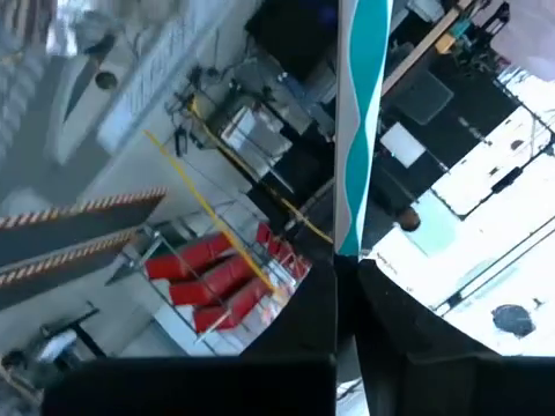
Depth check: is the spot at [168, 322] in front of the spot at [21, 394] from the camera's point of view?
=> Nope
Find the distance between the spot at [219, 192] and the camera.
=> 3.92 m
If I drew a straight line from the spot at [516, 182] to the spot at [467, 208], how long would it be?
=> 0.44 m
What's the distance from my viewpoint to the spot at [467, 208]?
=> 3.15 m
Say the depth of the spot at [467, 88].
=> 3.31 m
